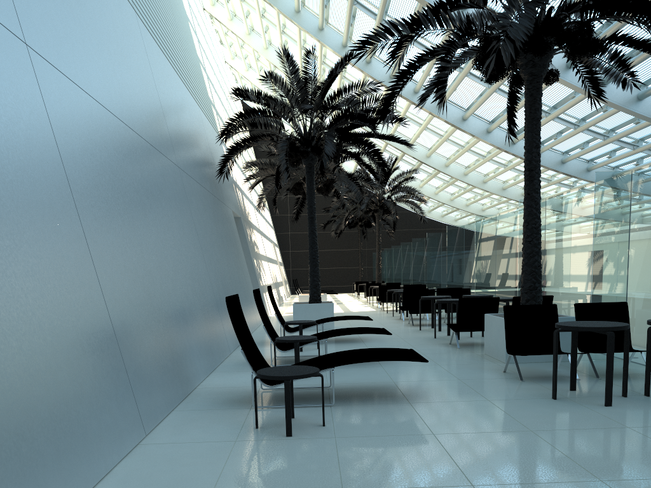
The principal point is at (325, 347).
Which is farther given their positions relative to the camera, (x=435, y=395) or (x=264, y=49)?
(x=264, y=49)

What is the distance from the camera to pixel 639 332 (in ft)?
24.9

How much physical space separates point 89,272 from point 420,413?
10.4ft

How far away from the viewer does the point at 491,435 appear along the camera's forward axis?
454 centimetres

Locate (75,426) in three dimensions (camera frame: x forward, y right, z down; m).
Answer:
(3.60, -1.62, 0.51)

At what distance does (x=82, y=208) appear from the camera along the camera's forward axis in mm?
4651

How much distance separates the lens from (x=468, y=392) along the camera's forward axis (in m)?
6.16

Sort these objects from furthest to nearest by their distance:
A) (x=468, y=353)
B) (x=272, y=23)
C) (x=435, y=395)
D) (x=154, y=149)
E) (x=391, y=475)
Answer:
(x=272, y=23)
(x=468, y=353)
(x=154, y=149)
(x=435, y=395)
(x=391, y=475)

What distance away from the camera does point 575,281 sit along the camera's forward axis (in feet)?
30.9

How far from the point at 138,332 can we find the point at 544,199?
830 centimetres

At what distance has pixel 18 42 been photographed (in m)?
4.21

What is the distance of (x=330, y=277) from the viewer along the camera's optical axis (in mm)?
38451

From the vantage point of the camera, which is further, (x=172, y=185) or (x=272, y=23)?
(x=272, y=23)

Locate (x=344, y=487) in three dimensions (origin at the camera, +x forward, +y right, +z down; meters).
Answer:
(3.52, 0.12, 0.89)

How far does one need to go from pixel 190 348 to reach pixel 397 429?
131 inches

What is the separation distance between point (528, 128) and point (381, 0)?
29.7ft

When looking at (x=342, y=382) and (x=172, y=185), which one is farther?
(x=172, y=185)

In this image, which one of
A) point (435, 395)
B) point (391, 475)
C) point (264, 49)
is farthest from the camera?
point (264, 49)

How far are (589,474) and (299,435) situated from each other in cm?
222

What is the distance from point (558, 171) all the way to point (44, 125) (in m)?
19.0

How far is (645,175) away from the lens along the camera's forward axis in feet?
24.1

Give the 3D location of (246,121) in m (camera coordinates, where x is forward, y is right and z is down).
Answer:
(12.24, -1.75, -4.98)

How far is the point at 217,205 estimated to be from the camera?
12.9m
